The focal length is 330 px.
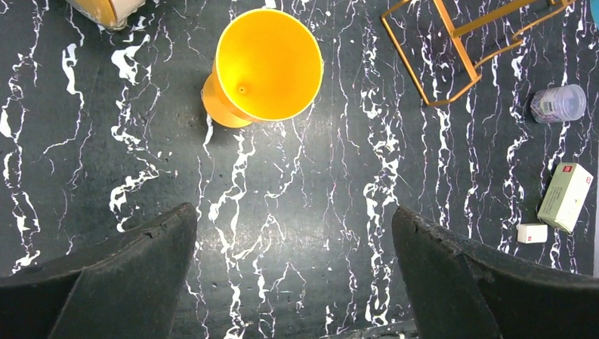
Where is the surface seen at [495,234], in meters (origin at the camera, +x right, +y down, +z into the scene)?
(0.337, 0.112, 0.559)

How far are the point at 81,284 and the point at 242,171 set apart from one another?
1.108 feet

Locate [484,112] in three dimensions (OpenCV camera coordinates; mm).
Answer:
(307, -95, 539)

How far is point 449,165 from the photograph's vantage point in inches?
20.37

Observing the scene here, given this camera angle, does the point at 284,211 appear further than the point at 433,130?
No

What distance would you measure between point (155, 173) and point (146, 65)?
0.399 ft

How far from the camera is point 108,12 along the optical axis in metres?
0.24

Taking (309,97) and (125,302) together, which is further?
(309,97)

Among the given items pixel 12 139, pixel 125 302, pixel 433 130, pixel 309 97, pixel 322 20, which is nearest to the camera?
pixel 125 302

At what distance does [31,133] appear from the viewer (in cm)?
32.9

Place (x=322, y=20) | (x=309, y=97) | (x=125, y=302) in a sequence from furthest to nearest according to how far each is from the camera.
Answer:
(x=322, y=20)
(x=309, y=97)
(x=125, y=302)

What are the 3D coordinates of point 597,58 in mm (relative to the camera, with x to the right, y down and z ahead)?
(582, -217, 632)

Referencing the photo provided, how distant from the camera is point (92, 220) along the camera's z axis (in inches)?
13.85

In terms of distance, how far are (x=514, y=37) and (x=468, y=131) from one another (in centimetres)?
17.8

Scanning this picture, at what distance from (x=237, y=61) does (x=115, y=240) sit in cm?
24.3

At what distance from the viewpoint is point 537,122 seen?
1.912 feet

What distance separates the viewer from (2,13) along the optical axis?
317 mm

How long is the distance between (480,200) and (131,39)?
0.56 metres

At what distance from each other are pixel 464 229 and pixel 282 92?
0.41 meters

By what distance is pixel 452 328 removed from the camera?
0.09 metres

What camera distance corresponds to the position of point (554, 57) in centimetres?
59.2

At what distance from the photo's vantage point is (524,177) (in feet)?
1.89

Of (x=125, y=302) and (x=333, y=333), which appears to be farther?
(x=333, y=333)
